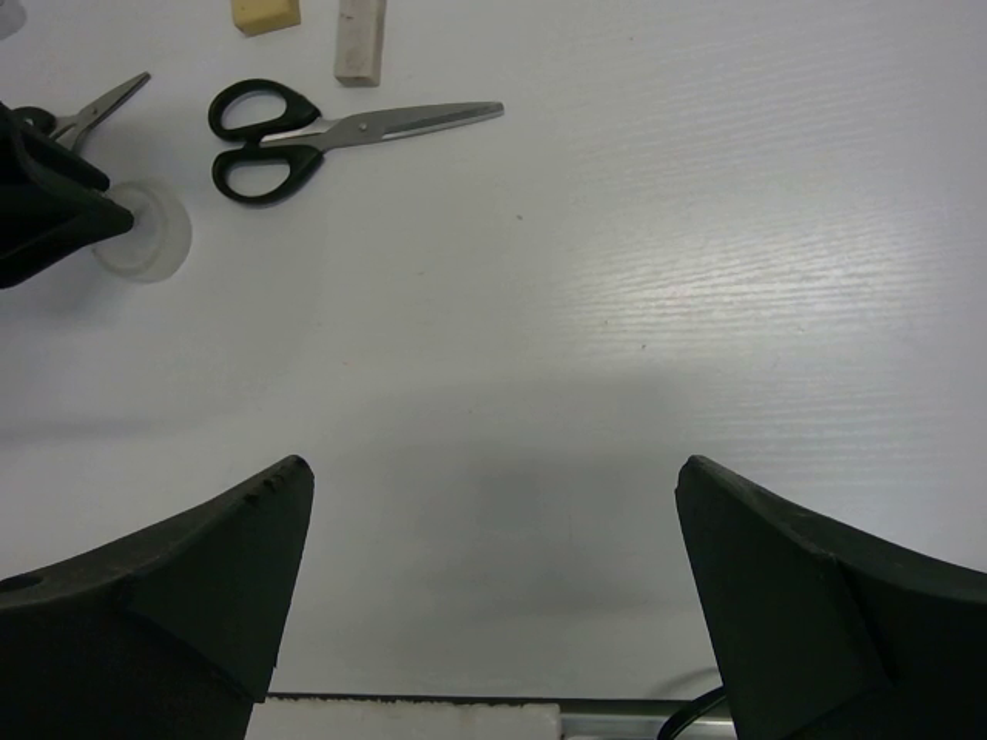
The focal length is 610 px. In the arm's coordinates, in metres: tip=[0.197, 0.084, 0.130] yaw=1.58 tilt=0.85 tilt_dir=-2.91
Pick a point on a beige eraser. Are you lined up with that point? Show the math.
Beige eraser: pixel (350, 70)
Going straight down, the gripper lands at: (569, 418)
Gap right in the picture ≈ -0.104 m
Gap up in the picture ≈ 0.172 m
Picture right, in the arm's axes = (cos(yaw), sin(yaw)) = (cos(1.58), sin(1.58)) = (-0.009, 1.000)
Picture up, in the arm's axes = (-sin(yaw), cos(yaw)) = (-1.000, -0.009)
Move = gap right × picture right + gap up × picture up = -0.104 × (-0.009, 1.000) + 0.172 × (-1.000, -0.009) = (-0.171, -0.106) m
Target = tip + move = (0.197, 0.084) + (-0.171, -0.106) = (0.026, -0.022) m
Length of the move = √((-0.171)² + (-0.106)²) = 0.201 m
Lined up (within 0.02 m)? 0.201 ≥ 0.02, so no
